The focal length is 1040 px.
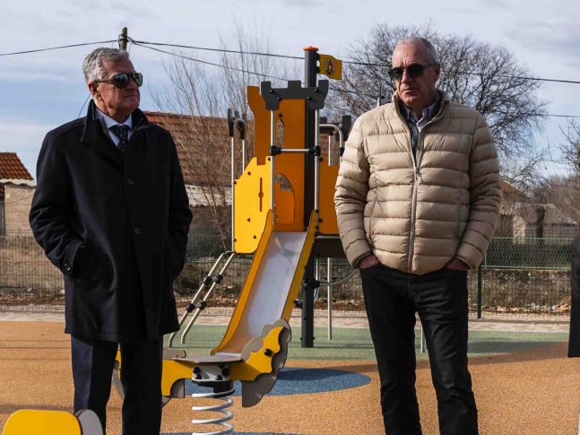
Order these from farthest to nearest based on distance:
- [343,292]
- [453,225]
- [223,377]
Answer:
[343,292] → [223,377] → [453,225]

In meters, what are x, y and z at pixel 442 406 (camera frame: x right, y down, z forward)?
(0.67, 0.84, 4.54)

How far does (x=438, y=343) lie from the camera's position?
14.9 ft

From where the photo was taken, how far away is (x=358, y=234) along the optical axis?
187 inches

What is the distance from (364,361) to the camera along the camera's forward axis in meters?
11.7

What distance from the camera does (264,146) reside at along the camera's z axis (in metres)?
9.93

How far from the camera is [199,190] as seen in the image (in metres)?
28.7

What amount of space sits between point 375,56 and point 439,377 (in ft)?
114

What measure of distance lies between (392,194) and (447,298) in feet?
1.73

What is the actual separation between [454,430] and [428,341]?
1.41 feet

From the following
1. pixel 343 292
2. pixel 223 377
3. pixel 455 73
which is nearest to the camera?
pixel 223 377

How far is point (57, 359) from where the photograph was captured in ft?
40.4

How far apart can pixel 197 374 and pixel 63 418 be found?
3.31 meters

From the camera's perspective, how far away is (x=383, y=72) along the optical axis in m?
36.9

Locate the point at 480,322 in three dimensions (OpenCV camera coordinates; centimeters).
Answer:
(348, 191, 1890)

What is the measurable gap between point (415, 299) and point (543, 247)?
18.2m

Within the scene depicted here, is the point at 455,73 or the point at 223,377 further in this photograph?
the point at 455,73

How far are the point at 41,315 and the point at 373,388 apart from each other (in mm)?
12191

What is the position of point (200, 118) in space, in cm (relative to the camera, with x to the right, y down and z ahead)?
(-205, -228, 2551)

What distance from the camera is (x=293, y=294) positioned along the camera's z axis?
8150mm

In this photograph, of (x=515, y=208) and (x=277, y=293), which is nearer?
(x=277, y=293)

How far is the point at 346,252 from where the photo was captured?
4.70m

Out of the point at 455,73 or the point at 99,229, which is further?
the point at 455,73
